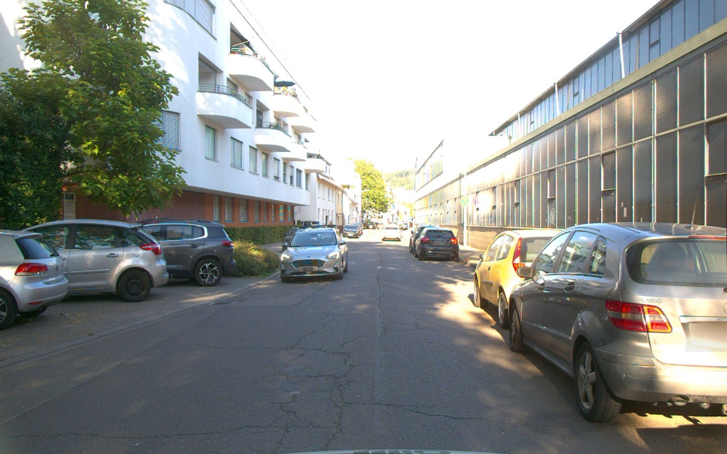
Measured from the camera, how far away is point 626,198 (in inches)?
562

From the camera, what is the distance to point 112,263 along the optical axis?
12654 millimetres

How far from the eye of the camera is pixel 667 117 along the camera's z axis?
483 inches

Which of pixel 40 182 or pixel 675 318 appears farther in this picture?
pixel 40 182

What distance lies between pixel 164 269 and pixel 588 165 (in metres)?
11.3

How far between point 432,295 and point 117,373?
8109 millimetres

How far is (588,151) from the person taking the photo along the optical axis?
661 inches

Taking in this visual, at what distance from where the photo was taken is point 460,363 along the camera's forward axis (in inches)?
277

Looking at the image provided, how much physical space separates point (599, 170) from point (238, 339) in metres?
11.1

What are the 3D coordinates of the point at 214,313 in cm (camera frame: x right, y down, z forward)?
(-295, 164, 1168)

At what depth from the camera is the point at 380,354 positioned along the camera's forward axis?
7270mm

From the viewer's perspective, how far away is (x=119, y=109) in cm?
1906

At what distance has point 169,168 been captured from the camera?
1015 inches

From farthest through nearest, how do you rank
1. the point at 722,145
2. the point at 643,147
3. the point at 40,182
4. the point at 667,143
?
1. the point at 40,182
2. the point at 643,147
3. the point at 667,143
4. the point at 722,145

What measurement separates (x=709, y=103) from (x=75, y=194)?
2087 cm

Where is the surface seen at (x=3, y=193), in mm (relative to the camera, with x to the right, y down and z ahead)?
(-10150, -796, 16956)

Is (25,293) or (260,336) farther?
(25,293)

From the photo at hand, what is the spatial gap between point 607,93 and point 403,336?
9638mm

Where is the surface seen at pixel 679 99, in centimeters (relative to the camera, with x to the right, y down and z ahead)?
(595, -226, 1171)

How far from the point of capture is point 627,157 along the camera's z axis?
1417 centimetres

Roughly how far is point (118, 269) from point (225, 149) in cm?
2039

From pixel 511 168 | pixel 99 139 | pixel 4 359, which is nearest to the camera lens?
pixel 4 359
